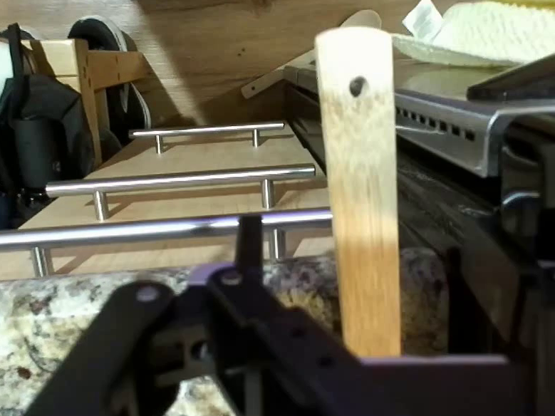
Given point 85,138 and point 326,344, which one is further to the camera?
point 85,138

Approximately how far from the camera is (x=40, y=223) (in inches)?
15.69

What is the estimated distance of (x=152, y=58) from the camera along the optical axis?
95.8 cm

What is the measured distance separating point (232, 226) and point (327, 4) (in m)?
0.799

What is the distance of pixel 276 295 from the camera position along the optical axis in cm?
20.3

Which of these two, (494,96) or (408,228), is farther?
(408,228)

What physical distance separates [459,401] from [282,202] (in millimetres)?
324

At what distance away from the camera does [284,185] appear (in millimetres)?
426

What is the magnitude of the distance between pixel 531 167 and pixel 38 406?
0.458 feet

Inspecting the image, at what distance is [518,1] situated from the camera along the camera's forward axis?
0.380 metres

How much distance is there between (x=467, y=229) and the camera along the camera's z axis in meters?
0.170

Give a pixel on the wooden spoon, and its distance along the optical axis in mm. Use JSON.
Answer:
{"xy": [365, 206], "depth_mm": 187}

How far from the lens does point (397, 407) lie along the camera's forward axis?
0.246 ft

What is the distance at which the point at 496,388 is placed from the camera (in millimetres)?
91

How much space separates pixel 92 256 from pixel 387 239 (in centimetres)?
16.6

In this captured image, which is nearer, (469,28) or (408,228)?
(408,228)

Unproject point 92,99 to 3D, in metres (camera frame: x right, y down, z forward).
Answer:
(-0.210, -0.124, 0.591)

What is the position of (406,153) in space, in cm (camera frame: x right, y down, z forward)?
(6.6, -2.8, 26.9)
